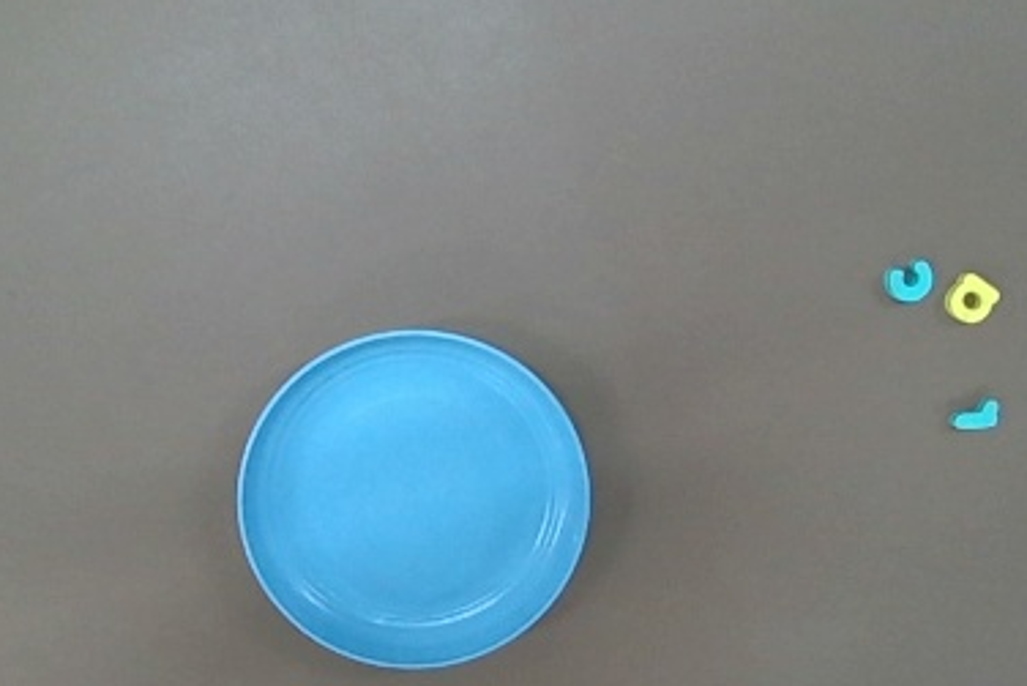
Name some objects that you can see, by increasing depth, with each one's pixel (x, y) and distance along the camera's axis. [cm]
- blue toy letter: [916, 282]; 60.1 cm
- yellow toy letter: [971, 296]; 60.1 cm
- blue plate: [408, 498]; 61.5 cm
- blue toy letter: [987, 414]; 61.5 cm

